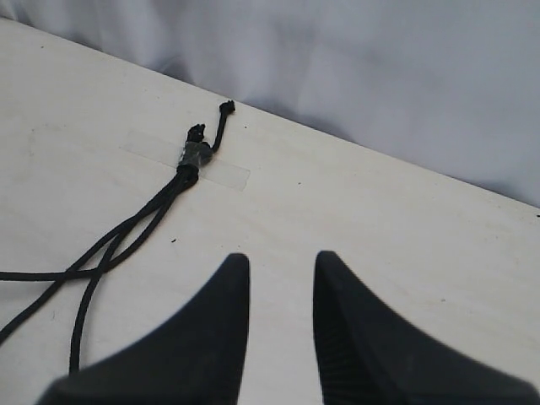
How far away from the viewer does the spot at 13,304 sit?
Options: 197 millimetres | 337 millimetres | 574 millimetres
337 millimetres
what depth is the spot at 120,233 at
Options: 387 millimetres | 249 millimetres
387 millimetres
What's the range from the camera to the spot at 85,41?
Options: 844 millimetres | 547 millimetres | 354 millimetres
547 millimetres
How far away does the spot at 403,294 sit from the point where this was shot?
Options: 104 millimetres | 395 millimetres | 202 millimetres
395 millimetres
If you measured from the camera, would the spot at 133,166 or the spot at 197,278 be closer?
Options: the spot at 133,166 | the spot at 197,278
the spot at 197,278
